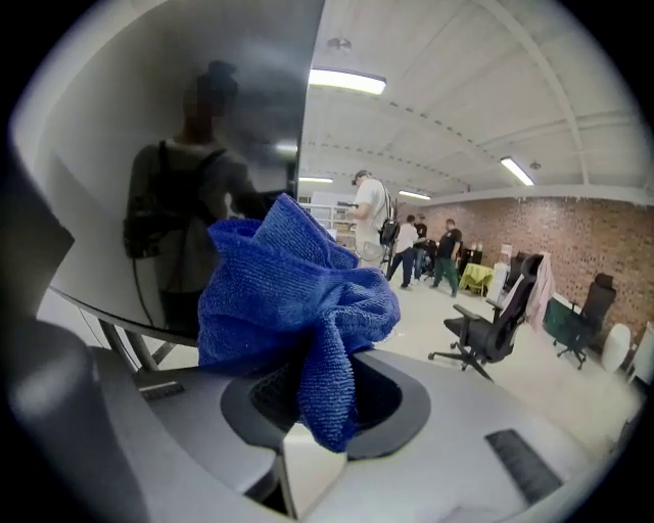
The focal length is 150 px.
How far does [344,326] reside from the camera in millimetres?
87

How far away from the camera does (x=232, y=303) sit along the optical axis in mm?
79

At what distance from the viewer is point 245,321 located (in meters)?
0.081

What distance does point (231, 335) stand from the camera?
0.078 m

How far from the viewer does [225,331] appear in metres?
0.077

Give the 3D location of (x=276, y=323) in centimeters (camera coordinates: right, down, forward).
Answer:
(-3.0, 3.7, 8.4)

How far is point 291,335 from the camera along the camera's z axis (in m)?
0.090

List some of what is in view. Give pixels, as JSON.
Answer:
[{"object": "blue cloth", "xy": [291, 307]}, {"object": "screen", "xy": [205, 154]}]

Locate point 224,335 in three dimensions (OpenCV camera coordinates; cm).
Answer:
(-6.2, 4.5, 7.6)

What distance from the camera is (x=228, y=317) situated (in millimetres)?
78

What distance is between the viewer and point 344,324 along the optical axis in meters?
0.087
